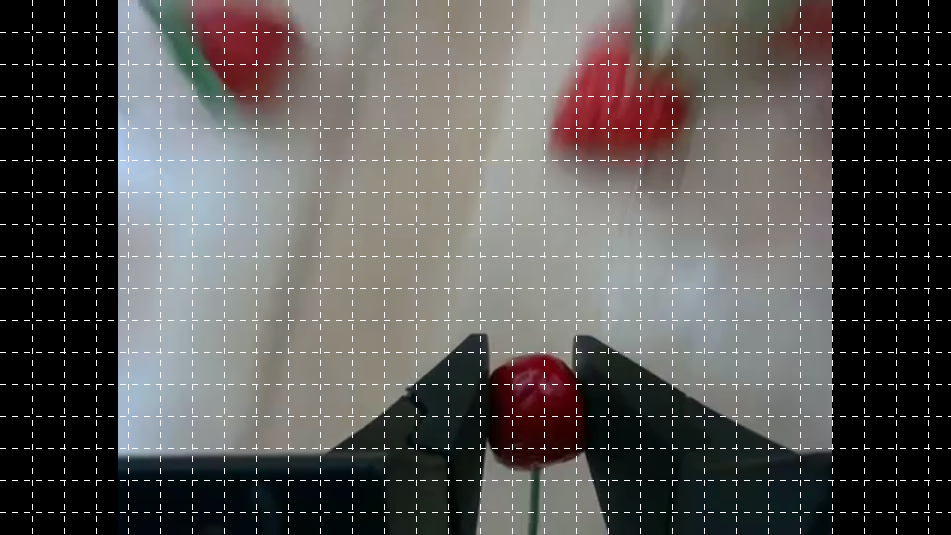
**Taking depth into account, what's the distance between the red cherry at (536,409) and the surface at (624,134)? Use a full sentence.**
The vector from the red cherry at (536,409) to the surface at (624,134) has a length of 7.2 centimeters.

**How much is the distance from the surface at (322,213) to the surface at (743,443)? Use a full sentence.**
The 3D distance between the surface at (322,213) and the surface at (743,443) comes to 12.7 centimeters.

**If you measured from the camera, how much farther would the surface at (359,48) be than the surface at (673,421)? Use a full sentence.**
How much farther the surface at (359,48) is than the surface at (673,421) from the camera: 8.7 centimeters.

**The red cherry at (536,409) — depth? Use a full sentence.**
From the lens, the red cherry at (536,409) is about 8.6 centimeters away.

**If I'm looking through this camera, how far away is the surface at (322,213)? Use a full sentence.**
The distance from the camera to the surface at (322,213) is 14.9 centimeters.

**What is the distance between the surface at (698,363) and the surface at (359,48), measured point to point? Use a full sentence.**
The estimated distance from the surface at (359,48) to the surface at (698,363) is 13.9 centimeters.

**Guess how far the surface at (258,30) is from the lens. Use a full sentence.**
The surface at (258,30) sits 14.1 centimeters from the camera.

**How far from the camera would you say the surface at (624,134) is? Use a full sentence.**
From where the picture was taken, the surface at (624,134) is about 11.9 centimeters away.

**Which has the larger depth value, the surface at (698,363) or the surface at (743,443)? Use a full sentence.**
Of the surface at (698,363) and the surface at (743,443), the one with the larger depth is the surface at (698,363).

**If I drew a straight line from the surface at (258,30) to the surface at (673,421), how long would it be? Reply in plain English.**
Straight-line distance, the surface at (258,30) to the surface at (673,421): 14.8 centimeters.

